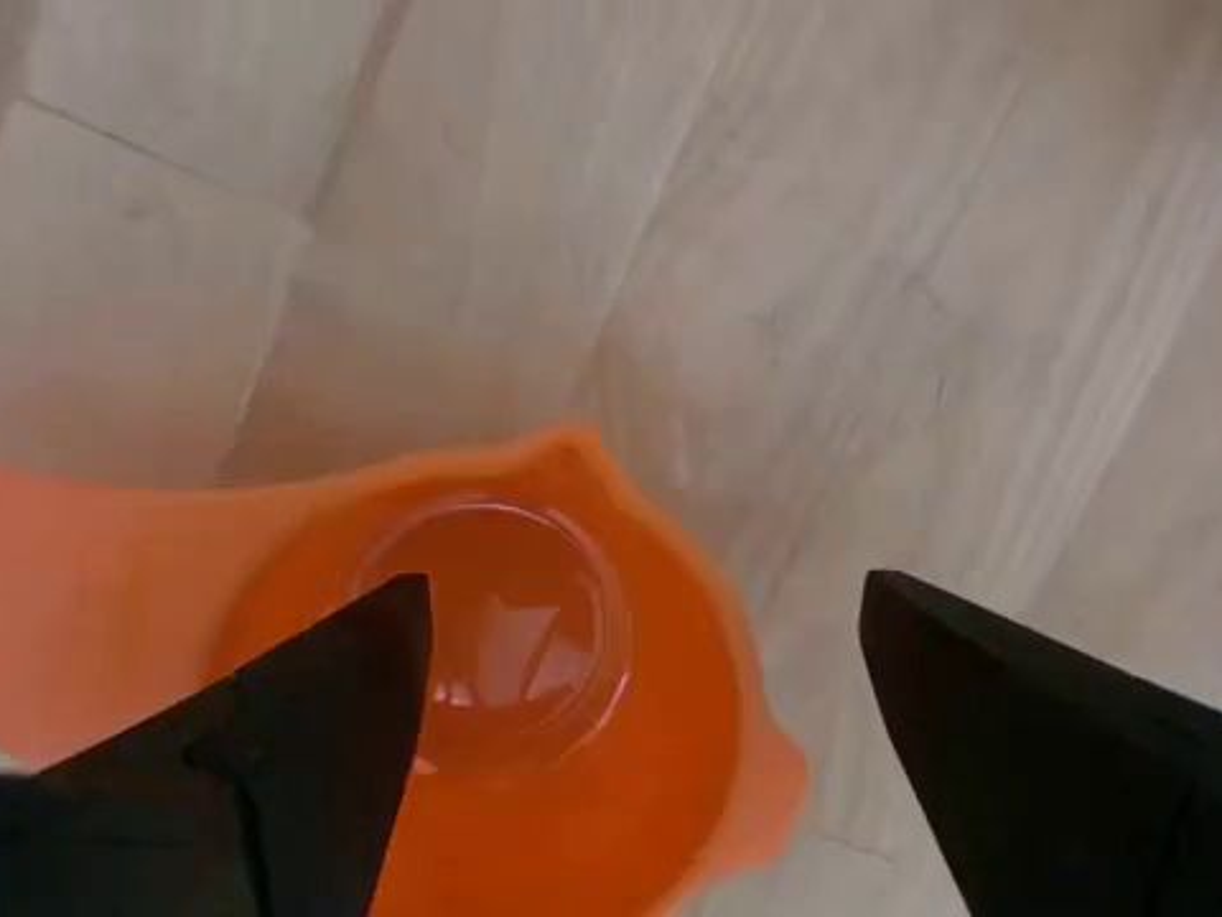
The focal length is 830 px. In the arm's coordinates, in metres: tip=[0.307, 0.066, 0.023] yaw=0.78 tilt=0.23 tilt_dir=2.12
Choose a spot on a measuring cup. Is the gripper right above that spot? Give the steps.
Measuring cup: pixel (512, 673)
Where the gripper would land: (640, 593)
Error right in the image ≈ -0.018 m
Error up in the image ≈ -0.020 m
Image right, in the arm's axes = (cos(yaw), sin(yaw)) = (cos(0.78), sin(0.78)) = (0.711, 0.703)
Image up, in the arm's axes = (-sin(yaw), cos(yaw)) = (-0.703, 0.711)
Move = error right × image right + error up × image up = -0.018 × (0.711, 0.703) + (-0.020) × (-0.703, 0.711) = (0.001, -0.027) m
Target = tip + move = (0.307, 0.066) + (0.001, -0.027) = (0.308, 0.039) m
Distance to move = √(0.001² + (-0.027)²) = 0.027 m
Lined up (within 0.02 m)? 0.027 ≥ 0.02, so no
